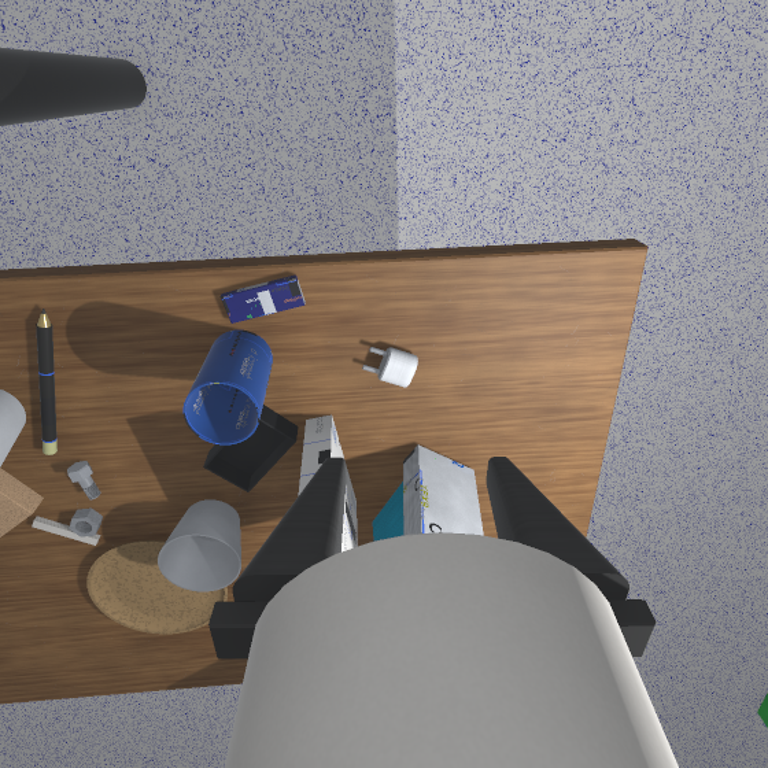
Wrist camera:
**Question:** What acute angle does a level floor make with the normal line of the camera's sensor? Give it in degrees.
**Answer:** 60

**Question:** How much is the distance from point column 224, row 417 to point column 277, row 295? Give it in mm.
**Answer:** 111

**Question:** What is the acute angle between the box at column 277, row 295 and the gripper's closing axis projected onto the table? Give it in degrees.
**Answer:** 13

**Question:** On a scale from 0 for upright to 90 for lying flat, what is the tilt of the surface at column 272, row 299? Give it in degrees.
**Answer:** 90

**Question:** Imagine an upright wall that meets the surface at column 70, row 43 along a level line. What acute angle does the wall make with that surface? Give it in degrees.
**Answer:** 90

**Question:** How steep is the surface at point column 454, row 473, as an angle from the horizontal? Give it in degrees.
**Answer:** 80

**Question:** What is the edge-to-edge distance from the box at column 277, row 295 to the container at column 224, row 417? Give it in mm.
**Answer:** 9

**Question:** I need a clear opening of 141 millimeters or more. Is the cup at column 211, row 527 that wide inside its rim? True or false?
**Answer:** False.

